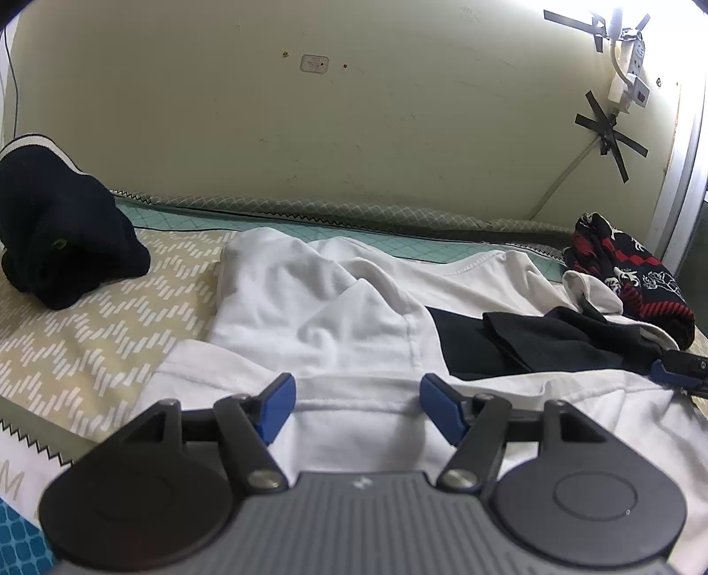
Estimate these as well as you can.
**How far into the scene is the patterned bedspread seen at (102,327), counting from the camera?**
19.6 cm

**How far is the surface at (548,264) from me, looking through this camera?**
45.9 cm

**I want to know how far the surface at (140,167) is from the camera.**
41.3 cm

